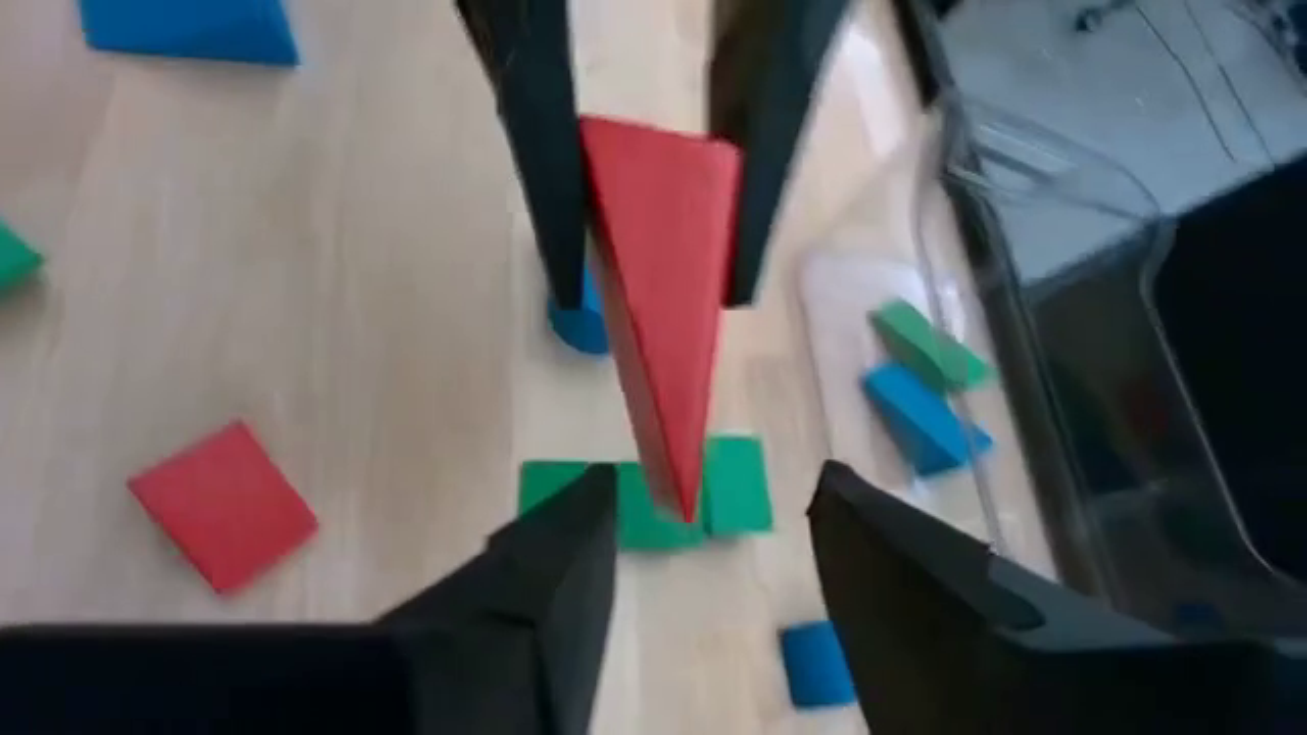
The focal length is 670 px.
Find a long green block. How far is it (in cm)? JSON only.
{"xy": [924, 346], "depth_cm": 34.6}
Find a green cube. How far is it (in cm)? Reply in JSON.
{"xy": [738, 501], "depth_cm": 25.5}
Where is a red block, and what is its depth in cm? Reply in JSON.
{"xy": [219, 499], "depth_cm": 17.8}
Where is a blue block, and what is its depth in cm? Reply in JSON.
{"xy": [229, 41], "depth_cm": 24.1}
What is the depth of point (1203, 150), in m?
3.109
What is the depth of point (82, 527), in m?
0.177
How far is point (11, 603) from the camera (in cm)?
16.6
